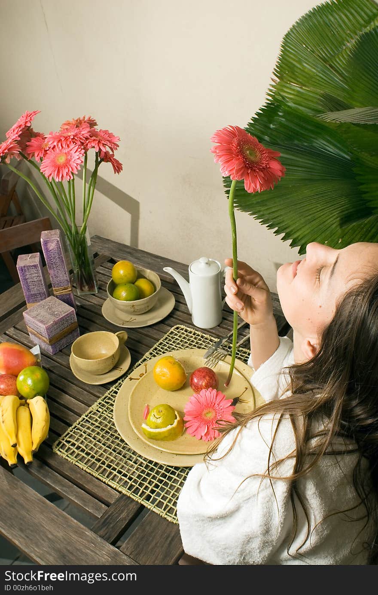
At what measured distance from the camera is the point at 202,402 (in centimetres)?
101

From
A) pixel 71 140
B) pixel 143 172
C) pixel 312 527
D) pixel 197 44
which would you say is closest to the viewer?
pixel 312 527

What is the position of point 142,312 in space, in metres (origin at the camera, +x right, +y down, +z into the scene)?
(-0.15, 0.05, 1.41)

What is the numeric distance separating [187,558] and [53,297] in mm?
769

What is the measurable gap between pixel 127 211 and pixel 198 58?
83cm

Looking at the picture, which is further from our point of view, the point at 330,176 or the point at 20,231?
the point at 20,231

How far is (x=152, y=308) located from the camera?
1446 millimetres

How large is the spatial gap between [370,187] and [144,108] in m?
1.23

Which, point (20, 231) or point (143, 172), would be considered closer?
point (20, 231)

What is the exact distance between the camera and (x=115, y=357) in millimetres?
1191

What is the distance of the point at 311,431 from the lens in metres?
0.73

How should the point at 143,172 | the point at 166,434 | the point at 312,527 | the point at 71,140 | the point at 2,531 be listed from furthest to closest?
the point at 143,172, the point at 71,140, the point at 166,434, the point at 2,531, the point at 312,527

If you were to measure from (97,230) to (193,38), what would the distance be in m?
1.16

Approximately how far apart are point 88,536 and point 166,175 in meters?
1.57

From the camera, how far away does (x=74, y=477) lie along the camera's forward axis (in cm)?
95

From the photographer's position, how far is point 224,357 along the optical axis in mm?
1205

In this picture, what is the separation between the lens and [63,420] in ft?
3.57

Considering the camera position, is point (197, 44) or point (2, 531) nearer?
point (2, 531)

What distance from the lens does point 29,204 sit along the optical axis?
9.36ft

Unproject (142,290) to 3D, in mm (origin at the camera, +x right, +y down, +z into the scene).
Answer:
(-148, -22, 1425)

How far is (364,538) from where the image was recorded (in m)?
0.79

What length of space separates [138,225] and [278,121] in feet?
4.01

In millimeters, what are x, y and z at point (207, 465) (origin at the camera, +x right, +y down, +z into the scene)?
(34, 311, 836)
